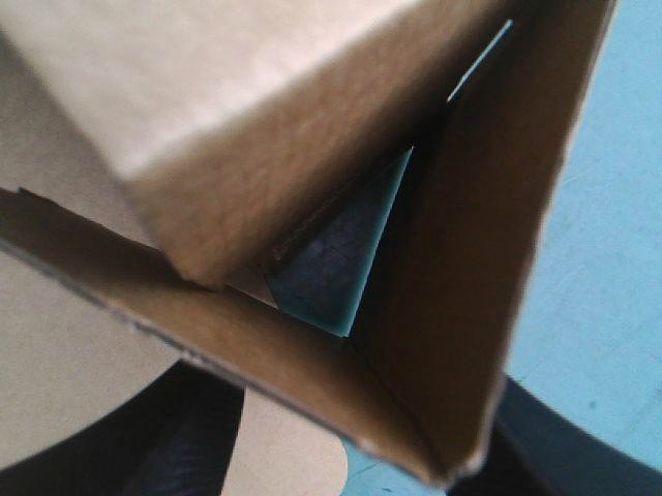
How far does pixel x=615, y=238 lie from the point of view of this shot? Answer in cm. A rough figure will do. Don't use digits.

Twenty-six centimetres

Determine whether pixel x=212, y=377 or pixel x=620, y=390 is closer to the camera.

Pixel x=212, y=377

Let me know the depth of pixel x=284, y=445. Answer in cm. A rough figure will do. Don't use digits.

Twenty-four centimetres

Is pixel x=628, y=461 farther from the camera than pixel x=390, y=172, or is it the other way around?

Pixel x=390, y=172

